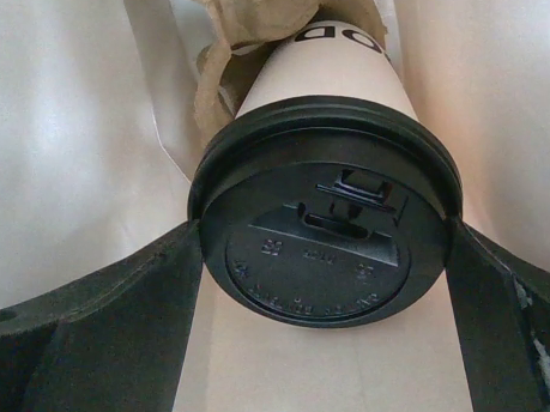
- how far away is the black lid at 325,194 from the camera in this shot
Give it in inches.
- 5.1 inches
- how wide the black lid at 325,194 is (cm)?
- 7.6 centimeters
